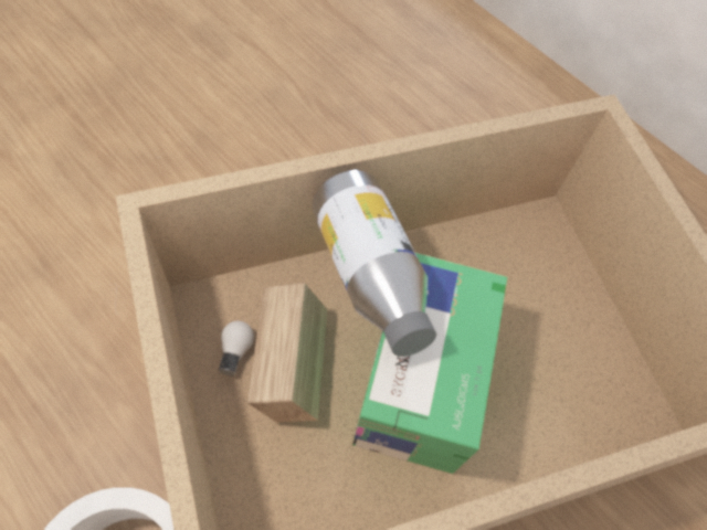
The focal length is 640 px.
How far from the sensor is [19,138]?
59.0 centimetres

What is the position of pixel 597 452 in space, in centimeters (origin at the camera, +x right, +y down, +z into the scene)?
(18.4, 14.1, 48.7)

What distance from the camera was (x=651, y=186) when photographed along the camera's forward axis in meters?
0.469

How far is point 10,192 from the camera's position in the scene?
22.12 inches

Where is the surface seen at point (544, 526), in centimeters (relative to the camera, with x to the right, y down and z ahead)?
(13.6, 18.7, 46.1)

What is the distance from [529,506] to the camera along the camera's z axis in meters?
0.351

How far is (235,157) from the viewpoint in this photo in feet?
1.959

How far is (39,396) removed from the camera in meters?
0.479

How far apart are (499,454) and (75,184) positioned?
1.388ft

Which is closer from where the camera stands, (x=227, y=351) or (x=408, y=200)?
(x=227, y=351)

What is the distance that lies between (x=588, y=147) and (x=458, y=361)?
229mm

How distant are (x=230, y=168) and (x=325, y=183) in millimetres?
173

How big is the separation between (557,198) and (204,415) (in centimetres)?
36.5

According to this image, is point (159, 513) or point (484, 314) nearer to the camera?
point (159, 513)

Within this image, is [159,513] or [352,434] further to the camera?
[352,434]

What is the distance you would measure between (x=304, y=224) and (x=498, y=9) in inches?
18.12

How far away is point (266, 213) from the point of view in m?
0.477

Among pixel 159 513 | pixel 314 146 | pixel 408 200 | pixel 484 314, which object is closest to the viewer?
pixel 159 513

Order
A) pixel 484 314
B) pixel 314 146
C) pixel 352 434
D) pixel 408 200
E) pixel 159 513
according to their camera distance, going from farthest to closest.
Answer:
pixel 314 146 > pixel 408 200 > pixel 352 434 > pixel 484 314 > pixel 159 513

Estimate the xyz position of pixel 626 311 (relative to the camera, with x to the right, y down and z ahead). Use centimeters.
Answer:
(22.6, 3.9, 53.4)

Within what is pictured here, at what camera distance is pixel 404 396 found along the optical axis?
413 mm

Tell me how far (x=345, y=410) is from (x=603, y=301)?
241 millimetres

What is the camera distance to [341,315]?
1.724 feet
